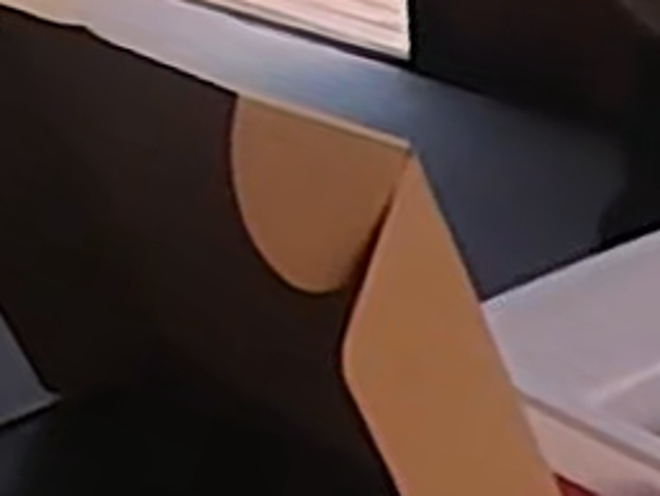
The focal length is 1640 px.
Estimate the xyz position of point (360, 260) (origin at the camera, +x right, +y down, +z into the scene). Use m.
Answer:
(0.010, 0.004, 0.575)

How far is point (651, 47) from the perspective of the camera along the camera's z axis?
5.374 feet

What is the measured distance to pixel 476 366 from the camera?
62.2 centimetres

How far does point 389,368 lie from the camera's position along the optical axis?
58.4 cm

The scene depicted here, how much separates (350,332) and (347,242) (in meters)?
0.031

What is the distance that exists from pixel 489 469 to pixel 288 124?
16.9cm

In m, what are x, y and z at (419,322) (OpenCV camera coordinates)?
(0.031, 0.026, 0.594)

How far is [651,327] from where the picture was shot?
1.144m

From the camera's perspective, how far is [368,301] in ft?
1.880

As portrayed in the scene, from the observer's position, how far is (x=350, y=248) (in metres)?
0.572

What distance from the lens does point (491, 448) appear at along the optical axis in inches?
24.97

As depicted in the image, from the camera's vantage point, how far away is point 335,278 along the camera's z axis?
0.571 metres

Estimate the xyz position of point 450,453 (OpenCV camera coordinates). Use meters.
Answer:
(0.044, 0.076, 0.617)

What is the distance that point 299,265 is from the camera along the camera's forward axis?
56.1cm
